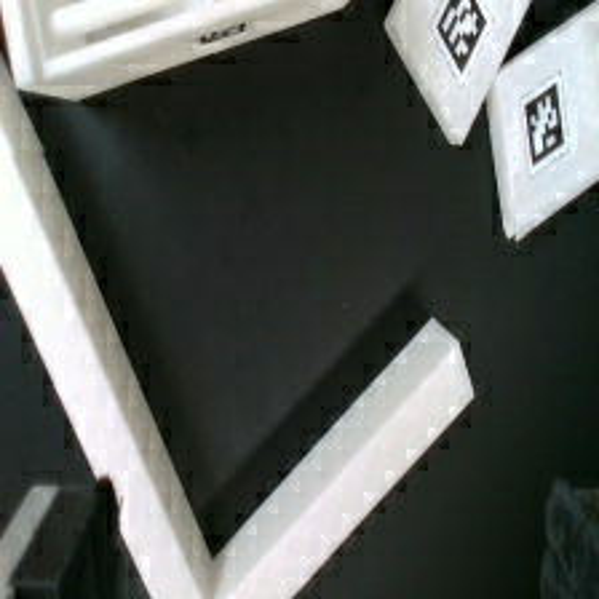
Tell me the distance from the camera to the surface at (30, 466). Estimated at 8.7 in.
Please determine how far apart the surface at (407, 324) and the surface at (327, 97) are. Looks like 3.4 in.
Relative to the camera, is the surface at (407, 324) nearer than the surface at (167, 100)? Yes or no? no
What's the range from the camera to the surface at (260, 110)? About 8.6 in.
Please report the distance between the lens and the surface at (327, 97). 8.8 in.
